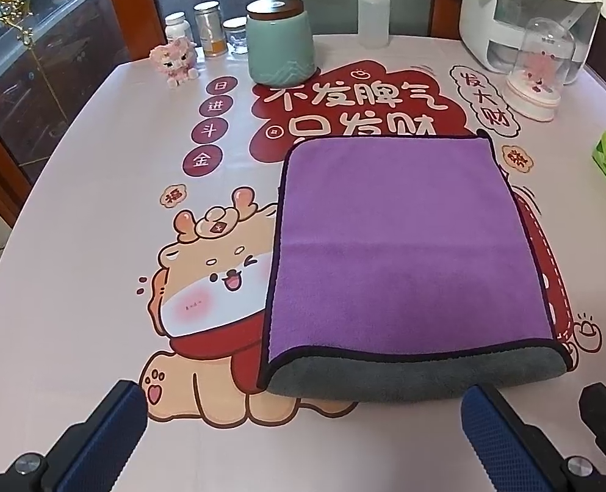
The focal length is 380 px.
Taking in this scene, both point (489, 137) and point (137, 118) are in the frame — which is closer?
point (489, 137)

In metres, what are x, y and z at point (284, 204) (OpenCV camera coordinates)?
(-0.020, -0.046, 0.420)

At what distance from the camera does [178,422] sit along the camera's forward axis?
0.292 meters

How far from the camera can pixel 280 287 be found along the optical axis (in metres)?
0.360

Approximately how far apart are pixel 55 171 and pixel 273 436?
0.534 meters

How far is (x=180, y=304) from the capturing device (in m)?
0.361

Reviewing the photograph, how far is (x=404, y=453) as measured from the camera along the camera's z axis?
26.7 centimetres

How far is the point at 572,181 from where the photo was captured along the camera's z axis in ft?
1.434

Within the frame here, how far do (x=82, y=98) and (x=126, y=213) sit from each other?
2.286ft

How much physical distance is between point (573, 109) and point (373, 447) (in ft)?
2.274

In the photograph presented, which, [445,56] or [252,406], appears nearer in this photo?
[252,406]

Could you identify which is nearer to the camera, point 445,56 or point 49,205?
point 49,205

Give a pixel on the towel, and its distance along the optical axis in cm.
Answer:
(404, 256), 37.4 cm

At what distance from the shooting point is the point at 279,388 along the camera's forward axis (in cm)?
28.9

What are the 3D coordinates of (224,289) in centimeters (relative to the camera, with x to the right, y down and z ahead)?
(-7.8, 4.2, 36.9)

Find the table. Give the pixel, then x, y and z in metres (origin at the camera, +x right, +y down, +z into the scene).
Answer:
(71, 231), at (-0.307, -0.025, 0.433)

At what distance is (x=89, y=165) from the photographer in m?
0.512

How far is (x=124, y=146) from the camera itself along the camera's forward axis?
527 millimetres

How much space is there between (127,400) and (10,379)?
0.376 m
